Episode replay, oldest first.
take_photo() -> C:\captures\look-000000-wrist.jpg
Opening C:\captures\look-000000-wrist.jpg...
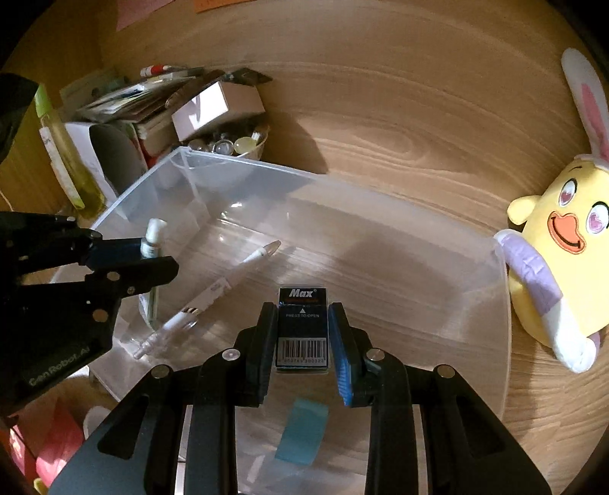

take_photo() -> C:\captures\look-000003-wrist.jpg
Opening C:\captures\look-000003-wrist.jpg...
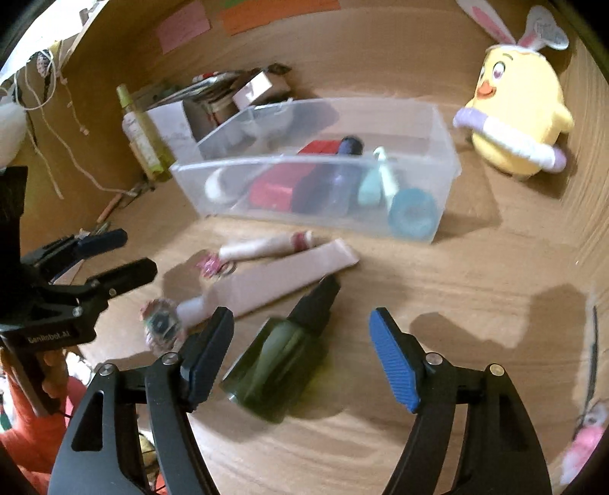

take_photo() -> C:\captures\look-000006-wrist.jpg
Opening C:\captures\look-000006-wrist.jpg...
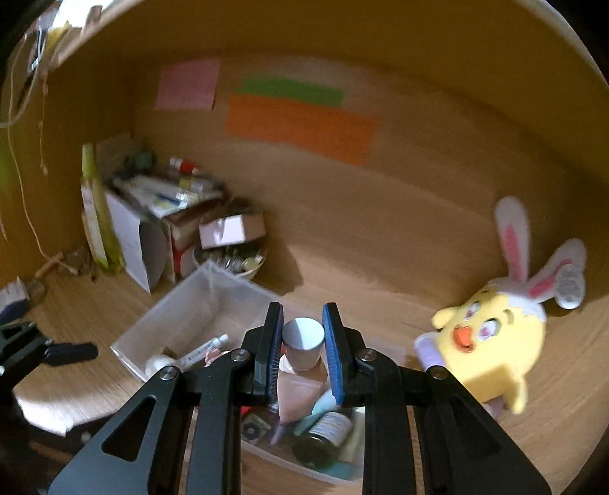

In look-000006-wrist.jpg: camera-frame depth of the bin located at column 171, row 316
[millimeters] 228 mm.
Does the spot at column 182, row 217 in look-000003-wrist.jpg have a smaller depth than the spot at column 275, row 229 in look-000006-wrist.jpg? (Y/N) Y.
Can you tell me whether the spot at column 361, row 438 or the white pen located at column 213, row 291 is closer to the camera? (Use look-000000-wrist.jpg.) The spot at column 361, row 438.
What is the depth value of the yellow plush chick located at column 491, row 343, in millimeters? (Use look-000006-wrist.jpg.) 176 mm.
